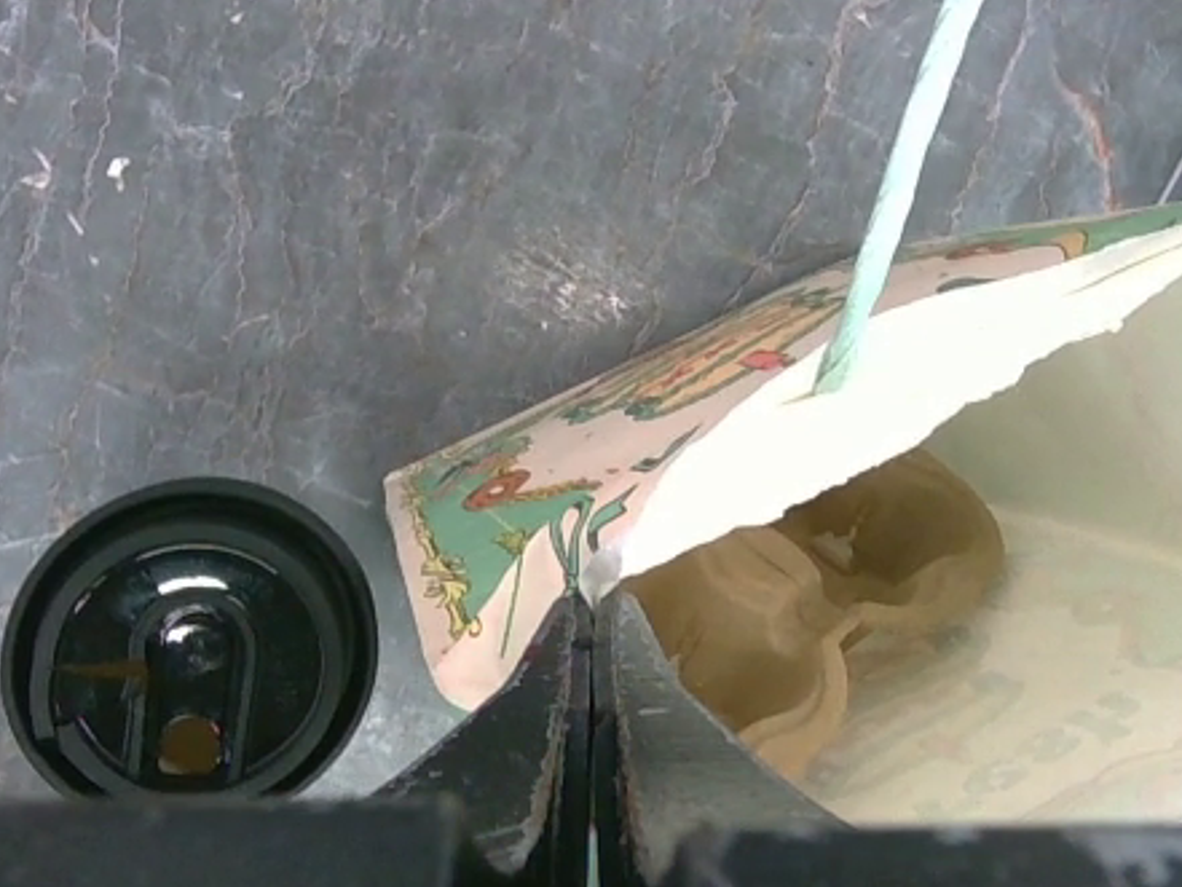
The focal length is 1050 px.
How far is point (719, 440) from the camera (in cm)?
16.5
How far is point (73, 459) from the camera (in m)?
0.354
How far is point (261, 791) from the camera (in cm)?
25.7
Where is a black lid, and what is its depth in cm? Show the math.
Location: (188, 652)
Endpoints: (6, 637), (373, 637)
Size in pixels = 373 − 6 = 367 px
Physical size ≈ 8.6 cm
Distance from the camera = focal length × physical size ÷ size in pixels = 1050 × 8.6 ÷ 367 = 24.6 cm
